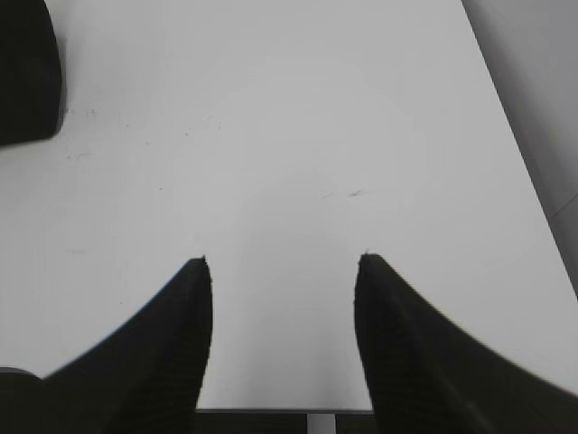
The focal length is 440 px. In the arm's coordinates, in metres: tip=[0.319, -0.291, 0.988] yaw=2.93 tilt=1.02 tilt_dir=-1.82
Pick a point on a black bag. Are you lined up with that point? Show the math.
Black bag: pixel (27, 73)
Spot straight below the gripper: (260, 419)
Gap right in the picture ≈ -0.203 m
Gap up in the picture ≈ 0.256 m
Picture right, in the arm's axes = (cos(yaw), sin(yaw)) = (cos(2.93), sin(2.93)) = (-0.978, 0.210)
Picture up, in the arm's axes = (-sin(yaw), cos(yaw)) = (-0.210, -0.978)
Move = gap right × picture right + gap up × picture up = -0.203 × (-0.978, 0.210) + 0.256 × (-0.210, -0.978) = (0.145, -0.293) m
Target = tip + move = (0.319, -0.291) + (0.145, -0.293) = (0.464, -0.584) m
Distance to move = √(0.145² + (-0.293)²) = 0.327 m
Lined up (within 0.02 m)? 0.327 ≥ 0.02, so no
